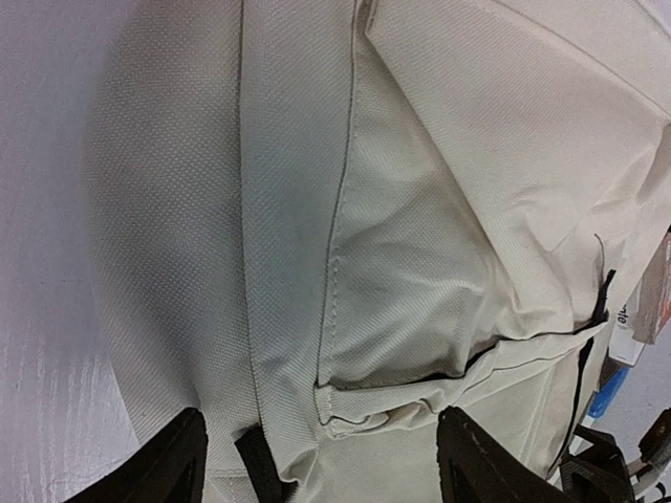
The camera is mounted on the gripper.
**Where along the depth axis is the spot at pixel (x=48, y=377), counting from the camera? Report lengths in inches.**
About 3.7 in from the camera.

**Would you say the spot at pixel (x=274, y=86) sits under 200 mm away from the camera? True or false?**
True

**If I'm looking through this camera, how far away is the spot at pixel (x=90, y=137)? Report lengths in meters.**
That's 0.088 m.

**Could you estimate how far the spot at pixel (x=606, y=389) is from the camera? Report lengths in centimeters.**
It's 42.7 cm away.

